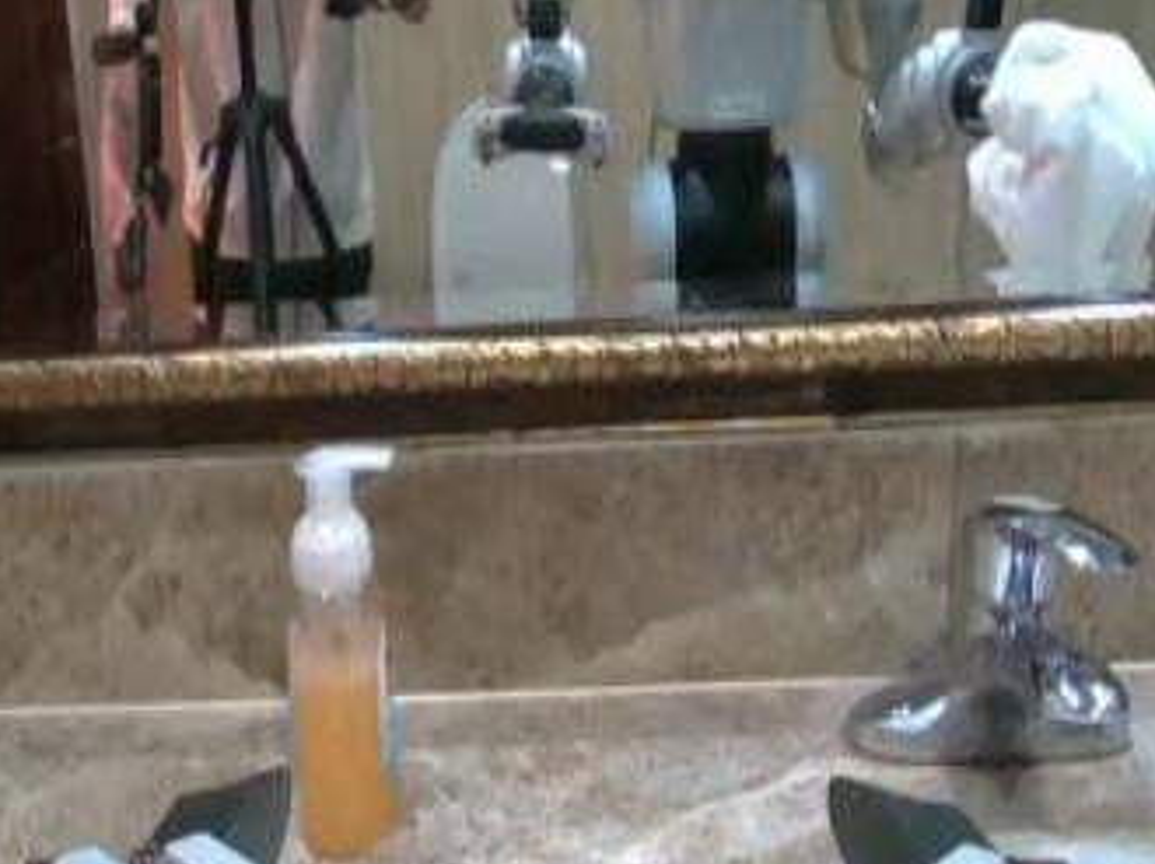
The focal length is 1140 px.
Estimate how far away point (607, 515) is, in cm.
69.0
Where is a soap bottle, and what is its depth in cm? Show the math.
Pixel: (337, 641)
Edges: (288, 654), (382, 653)
Apparent size = sqrt((382 - 288)^2 + (654 - 653)^2) = 94 px
True size: about 4.9 cm
Distance from the camera = focal length * true size / apparent size = 1140 * 4.9 / 94 = 59.4 cm
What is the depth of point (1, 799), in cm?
63.4
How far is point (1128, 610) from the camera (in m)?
0.694
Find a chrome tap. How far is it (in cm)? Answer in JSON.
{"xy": [1006, 694], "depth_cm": 60.6}
